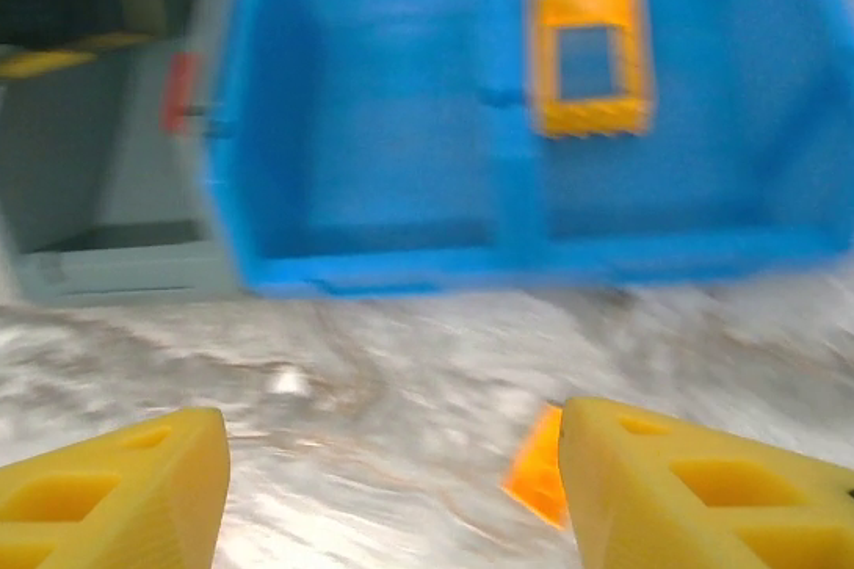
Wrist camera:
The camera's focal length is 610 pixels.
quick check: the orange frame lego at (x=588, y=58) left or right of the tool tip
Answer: right
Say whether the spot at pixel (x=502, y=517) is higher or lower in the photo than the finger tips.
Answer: lower
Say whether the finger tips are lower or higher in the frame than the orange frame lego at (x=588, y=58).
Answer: lower
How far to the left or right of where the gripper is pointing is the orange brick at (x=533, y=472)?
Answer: right 2.8 inches
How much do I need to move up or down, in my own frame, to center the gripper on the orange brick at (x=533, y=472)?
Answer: down 6.8 inches
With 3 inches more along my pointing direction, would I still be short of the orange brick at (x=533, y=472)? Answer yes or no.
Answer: yes
